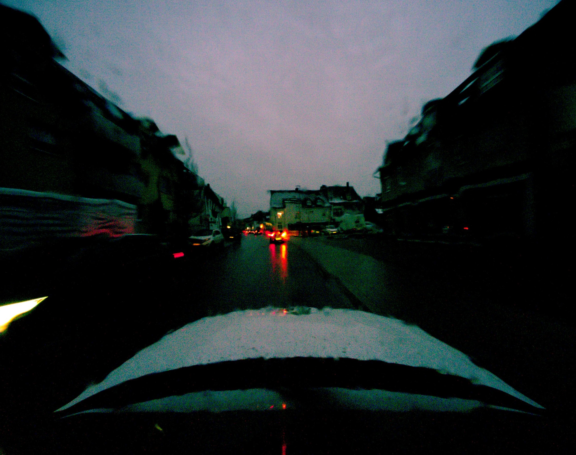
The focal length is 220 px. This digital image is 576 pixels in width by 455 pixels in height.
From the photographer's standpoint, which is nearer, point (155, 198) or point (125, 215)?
point (125, 215)

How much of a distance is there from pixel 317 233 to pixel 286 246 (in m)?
11.5

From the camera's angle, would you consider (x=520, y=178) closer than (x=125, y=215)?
No

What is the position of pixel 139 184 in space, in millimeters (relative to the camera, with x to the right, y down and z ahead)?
(-11149, -3042, 15800)

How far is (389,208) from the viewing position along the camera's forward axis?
21212 mm

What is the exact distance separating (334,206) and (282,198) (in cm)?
1448

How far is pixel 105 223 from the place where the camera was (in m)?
6.54

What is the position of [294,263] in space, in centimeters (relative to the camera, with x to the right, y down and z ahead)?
(10, 161, 939)

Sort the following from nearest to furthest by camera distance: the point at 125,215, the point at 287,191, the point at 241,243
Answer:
1. the point at 125,215
2. the point at 241,243
3. the point at 287,191

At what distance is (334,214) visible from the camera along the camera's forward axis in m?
59.8

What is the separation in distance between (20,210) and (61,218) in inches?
30.1

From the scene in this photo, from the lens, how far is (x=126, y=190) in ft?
43.9

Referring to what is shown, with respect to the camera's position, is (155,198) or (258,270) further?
(155,198)

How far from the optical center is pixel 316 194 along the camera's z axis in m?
60.4

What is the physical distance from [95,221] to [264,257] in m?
7.06

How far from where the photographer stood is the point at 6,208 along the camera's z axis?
14.3ft

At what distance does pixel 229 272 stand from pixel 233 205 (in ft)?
109

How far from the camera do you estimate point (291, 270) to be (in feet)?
25.9

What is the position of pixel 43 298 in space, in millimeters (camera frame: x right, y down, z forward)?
(-2882, 826, 2497)

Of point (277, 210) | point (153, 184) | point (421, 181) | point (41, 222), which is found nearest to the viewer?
point (41, 222)

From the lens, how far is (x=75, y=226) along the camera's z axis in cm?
565

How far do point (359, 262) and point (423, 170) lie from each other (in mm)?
11531

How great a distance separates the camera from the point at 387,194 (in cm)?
2154
